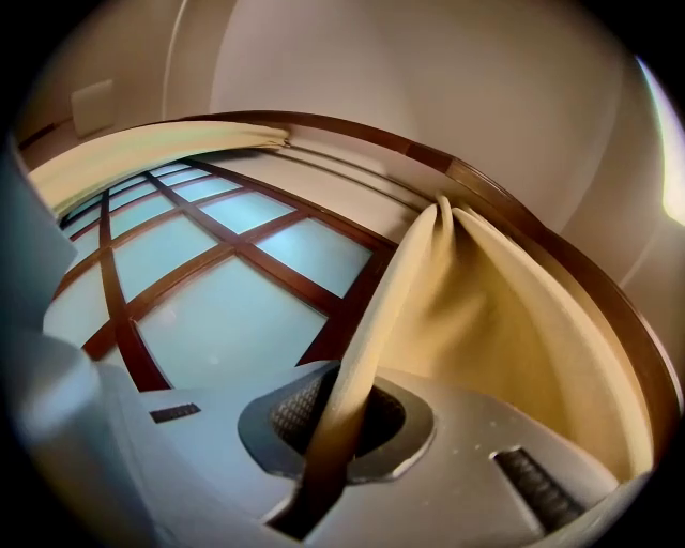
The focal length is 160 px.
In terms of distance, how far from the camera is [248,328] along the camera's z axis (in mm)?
202

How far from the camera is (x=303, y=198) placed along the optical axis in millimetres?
539

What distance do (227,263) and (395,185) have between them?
749 mm

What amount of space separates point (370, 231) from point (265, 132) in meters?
0.799

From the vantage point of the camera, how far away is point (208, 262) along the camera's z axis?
25.2 centimetres

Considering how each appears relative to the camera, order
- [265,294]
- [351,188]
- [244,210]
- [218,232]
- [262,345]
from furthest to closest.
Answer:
[351,188] → [244,210] → [218,232] → [265,294] → [262,345]

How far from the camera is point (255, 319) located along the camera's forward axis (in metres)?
0.214

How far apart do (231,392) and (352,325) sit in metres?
0.188

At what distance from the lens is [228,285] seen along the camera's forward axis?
237 millimetres

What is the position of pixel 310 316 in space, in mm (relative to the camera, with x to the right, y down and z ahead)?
(-50, 64, 245)

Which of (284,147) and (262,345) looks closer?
(262,345)

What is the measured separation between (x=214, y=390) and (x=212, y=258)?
0.769 ft

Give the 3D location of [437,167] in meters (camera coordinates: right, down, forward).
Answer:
(0.292, -0.335, 0.403)

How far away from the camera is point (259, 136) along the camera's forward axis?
0.621m

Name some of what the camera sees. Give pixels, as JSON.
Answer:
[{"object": "cloth", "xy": [354, 374]}]

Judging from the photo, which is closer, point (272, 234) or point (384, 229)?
point (272, 234)

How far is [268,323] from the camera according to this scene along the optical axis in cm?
21.6

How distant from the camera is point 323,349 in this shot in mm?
210
